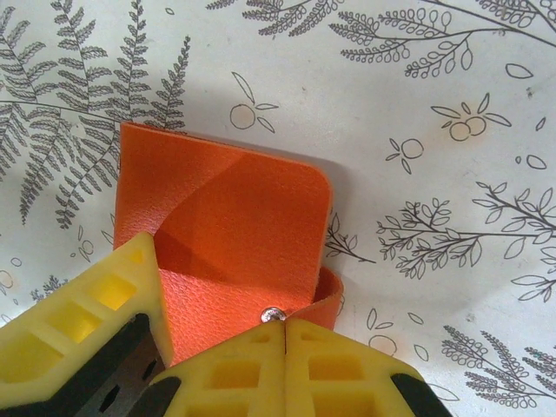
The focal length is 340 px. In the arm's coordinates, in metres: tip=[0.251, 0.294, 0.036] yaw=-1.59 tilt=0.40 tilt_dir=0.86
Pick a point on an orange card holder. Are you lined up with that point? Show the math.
Orange card holder: at (235, 218)
Where the gripper would land: (298, 312)
Offset right in the image ≈ -0.020 m
Offset up in the image ≈ 0.031 m
Image right, in the arm's axes = (cos(yaw), sin(yaw)) = (cos(-1.59), sin(-1.59)) = (-0.019, -1.000)
Image up, in the arm's axes = (-sin(yaw), cos(yaw)) = (1.000, -0.019)
Move = offset right × image right + offset up × image up = -0.020 × (-0.019, -1.000) + 0.031 × (1.000, -0.019) = (0.031, 0.019) m
Target = tip + move = (0.251, 0.294) + (0.031, 0.019) = (0.282, 0.313) m
Length of the move = √(0.031² + 0.019²) = 0.036 m
Lined up (within 0.02 m)? 0.036 ≥ 0.02, so no
